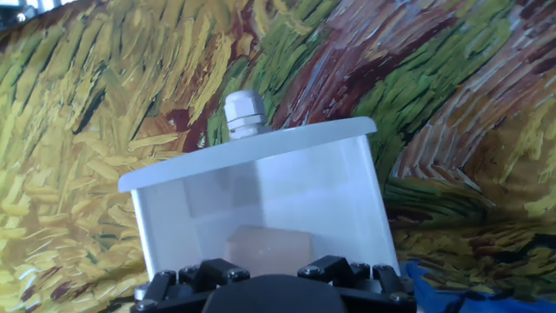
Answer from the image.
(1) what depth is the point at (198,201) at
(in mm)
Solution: 328 mm
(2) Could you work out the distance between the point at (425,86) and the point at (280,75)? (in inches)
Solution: 6.1 in
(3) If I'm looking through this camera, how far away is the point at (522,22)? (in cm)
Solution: 41.5 cm
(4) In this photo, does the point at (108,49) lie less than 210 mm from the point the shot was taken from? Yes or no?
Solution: no
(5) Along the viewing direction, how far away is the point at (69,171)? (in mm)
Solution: 441 mm
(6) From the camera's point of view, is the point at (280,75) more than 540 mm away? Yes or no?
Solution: no
